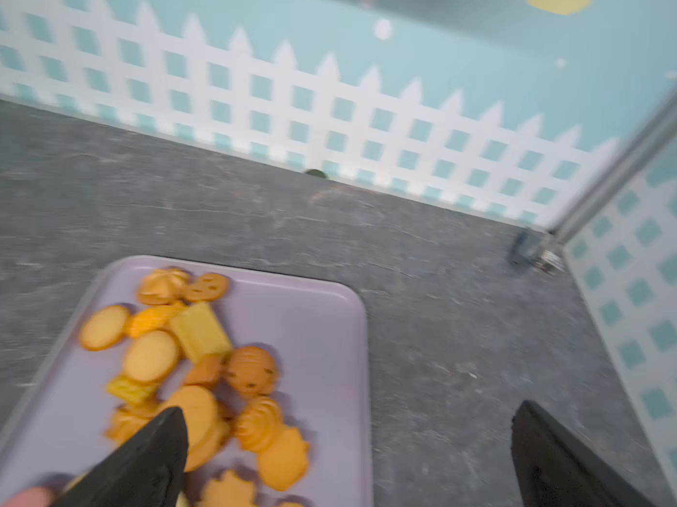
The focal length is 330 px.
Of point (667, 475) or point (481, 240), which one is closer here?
point (667, 475)

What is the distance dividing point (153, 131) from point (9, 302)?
0.326 meters

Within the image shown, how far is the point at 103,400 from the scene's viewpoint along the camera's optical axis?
0.900 feet

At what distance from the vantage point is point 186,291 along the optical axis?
12.91 inches

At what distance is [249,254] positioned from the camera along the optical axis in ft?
1.307

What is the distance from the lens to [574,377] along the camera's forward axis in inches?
15.30

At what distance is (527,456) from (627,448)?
39.3 centimetres

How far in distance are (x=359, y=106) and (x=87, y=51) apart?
39.6cm

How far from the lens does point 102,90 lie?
501 millimetres

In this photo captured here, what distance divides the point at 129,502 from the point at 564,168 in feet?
2.076

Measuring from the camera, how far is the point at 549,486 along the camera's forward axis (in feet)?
0.267

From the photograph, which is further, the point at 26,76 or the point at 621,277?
the point at 26,76

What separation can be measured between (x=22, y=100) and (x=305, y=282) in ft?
1.699

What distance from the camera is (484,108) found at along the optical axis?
0.468 m

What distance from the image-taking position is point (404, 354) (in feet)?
1.177

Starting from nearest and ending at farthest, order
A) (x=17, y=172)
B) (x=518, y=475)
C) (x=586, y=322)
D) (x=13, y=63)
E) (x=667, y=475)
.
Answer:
(x=518, y=475) → (x=667, y=475) → (x=17, y=172) → (x=586, y=322) → (x=13, y=63)

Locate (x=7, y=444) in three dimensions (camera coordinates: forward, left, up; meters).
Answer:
(0.243, 0.240, -0.130)

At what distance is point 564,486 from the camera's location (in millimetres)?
75

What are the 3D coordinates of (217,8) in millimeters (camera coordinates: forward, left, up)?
(417, 156, 295)

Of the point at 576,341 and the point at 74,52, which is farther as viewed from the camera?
the point at 74,52

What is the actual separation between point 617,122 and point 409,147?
298 millimetres

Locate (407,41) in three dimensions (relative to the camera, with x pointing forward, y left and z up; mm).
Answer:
(421, -90, 260)

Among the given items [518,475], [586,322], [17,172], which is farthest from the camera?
[586,322]
